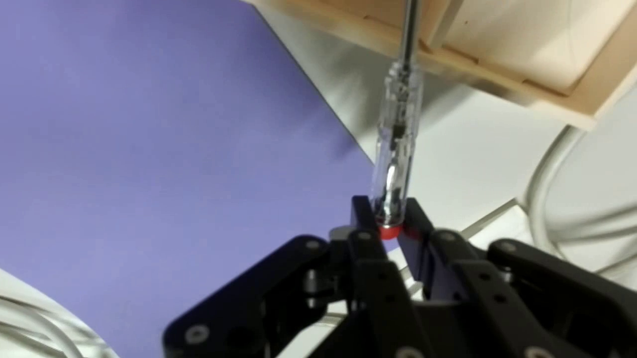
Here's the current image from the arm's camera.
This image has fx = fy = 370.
Operator: So how far is the spot at pixel column 210, row 99 from the pen located at column 396, row 134? Use cm.
Robot: 10.7
Operator: Give me the depth of the spot at pixel column 459, row 32. Use cm.
Robot: 17.5
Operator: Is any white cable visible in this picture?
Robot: Yes, there is.
Operator: I'd like to know the distance between the spot at pixel column 127, row 242 and the spot at pixel column 518, row 48. Use cm.
Robot: 26.4
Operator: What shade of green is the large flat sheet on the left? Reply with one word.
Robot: Purple
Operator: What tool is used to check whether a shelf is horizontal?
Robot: A spirit level
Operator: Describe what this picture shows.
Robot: A black gripper holds a clear-handled tool with a red end above a purple sheet, with part of a wooden box and some white cables nearby.
Operator: What is the direct line distance between the spot at pixel column 459, row 32 and the spot at pixel column 75, row 256? Use cm.
Robot: 28.2
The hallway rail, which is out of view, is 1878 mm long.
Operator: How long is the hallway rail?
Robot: 1878 mm
